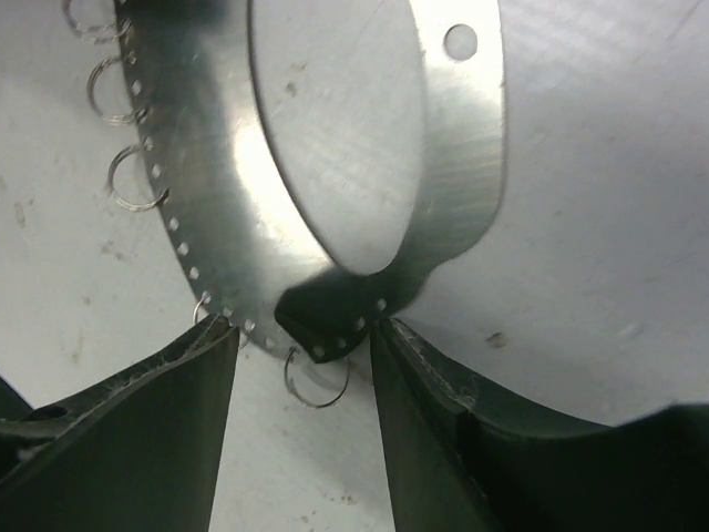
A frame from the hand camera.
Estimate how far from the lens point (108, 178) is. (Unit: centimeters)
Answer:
That's 18.1 cm.
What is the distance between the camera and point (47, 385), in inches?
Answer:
Roughly 9.4 in from the viewpoint.
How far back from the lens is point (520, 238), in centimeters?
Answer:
Estimated at 13.1 cm.
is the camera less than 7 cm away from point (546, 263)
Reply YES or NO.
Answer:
NO
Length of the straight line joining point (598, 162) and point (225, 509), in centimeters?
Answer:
About 19.8 cm.
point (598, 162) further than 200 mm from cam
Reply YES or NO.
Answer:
NO
